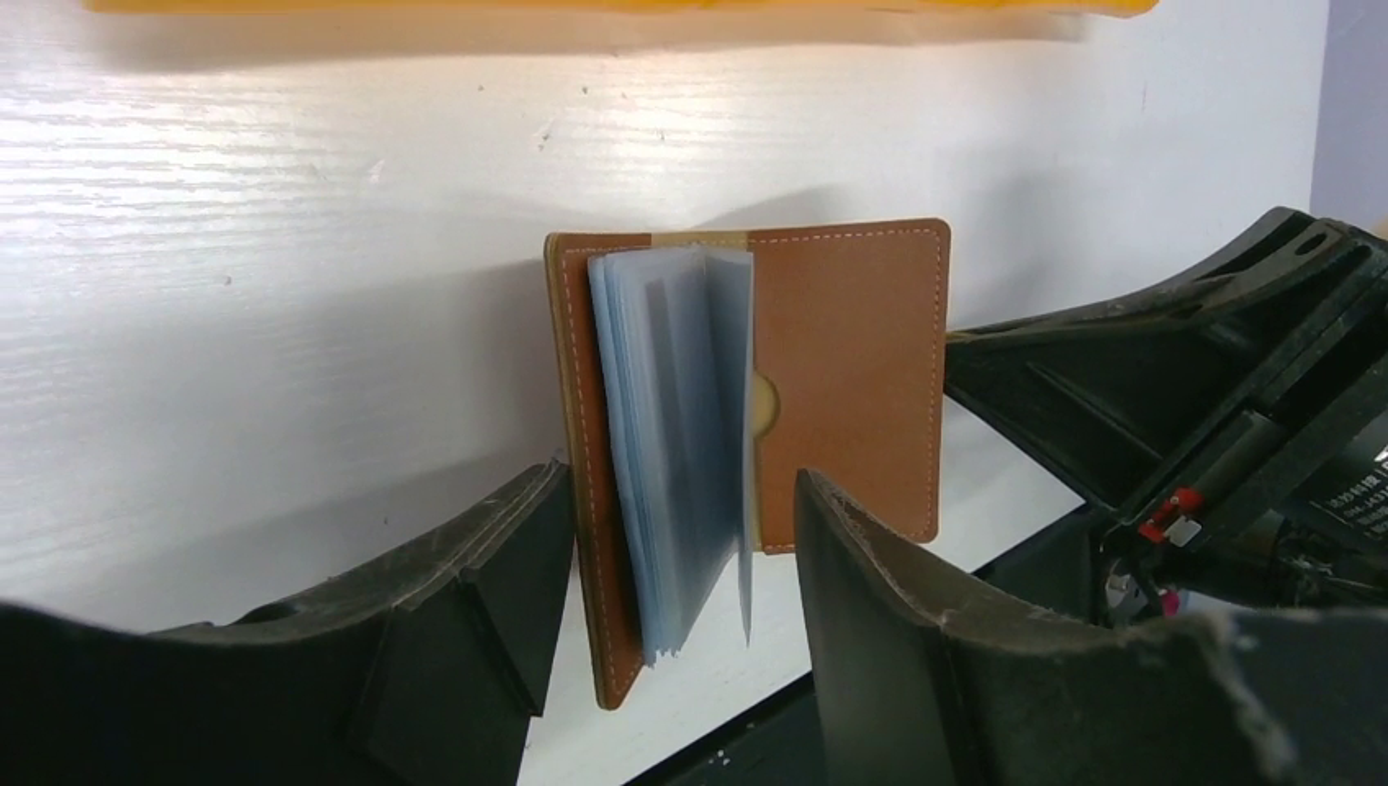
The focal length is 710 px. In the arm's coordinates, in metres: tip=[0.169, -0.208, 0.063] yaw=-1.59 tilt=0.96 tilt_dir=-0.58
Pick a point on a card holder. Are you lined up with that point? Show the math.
Card holder: pixel (845, 279)
Going straight down, the gripper lands at: (669, 476)
Offset right in the picture ~ 0.064 m
Offset up in the picture ~ 0.044 m
Picture right, in the arm's axes = (cos(yaw), sin(yaw)) = (cos(-1.59), sin(-1.59)) = (-0.019, -1.000)
Picture up, in the arm's axes = (-sin(yaw), cos(yaw)) = (1.000, -0.019)
Move = offset right * picture right + offset up * picture up = 0.064 * (-0.019, -1.000) + 0.044 * (1.000, -0.019) = (0.043, -0.065) m
Goal = tip + move = (0.169, -0.208) + (0.043, -0.065) = (0.212, -0.273) m
Length of the move = sqrt(0.043**2 + (-0.065)**2) = 0.078 m
Lined up (within 0.02 m)? 0.078 >= 0.02, so no
